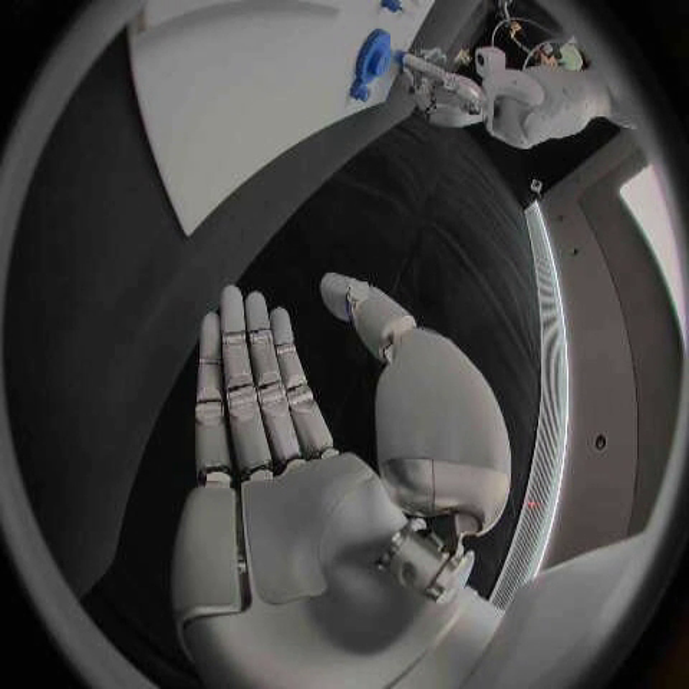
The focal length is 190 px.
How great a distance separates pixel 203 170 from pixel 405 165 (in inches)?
43.11

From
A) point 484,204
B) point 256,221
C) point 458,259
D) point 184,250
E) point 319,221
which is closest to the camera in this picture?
point 184,250

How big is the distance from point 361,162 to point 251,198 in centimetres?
80.7

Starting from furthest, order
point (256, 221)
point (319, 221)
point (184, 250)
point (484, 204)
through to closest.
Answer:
point (484, 204)
point (319, 221)
point (256, 221)
point (184, 250)

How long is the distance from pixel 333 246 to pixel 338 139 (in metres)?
0.367

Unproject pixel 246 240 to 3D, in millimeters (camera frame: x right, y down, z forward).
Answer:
(-112, -100, 204)

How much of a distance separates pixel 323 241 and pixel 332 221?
83 millimetres

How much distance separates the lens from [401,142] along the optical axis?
88.6cm

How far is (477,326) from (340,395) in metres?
0.671

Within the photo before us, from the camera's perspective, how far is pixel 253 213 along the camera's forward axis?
0.185 m

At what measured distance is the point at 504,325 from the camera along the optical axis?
0.799 m

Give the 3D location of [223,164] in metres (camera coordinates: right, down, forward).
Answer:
(-0.085, -0.105, 0.101)

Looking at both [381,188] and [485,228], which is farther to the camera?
[485,228]

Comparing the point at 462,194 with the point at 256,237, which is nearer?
the point at 256,237

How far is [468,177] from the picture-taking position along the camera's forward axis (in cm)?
106.4

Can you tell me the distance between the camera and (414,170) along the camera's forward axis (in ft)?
2.772

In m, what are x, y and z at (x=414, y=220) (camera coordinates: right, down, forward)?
(0.329, -0.435, 0.743)

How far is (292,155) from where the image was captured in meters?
0.177

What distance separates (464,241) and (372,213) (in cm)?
54.3

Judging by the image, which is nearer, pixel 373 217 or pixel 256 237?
pixel 256 237

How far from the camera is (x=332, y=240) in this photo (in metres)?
0.606

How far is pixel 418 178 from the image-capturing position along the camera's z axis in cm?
83.5

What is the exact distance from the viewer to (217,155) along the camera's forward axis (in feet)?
0.300
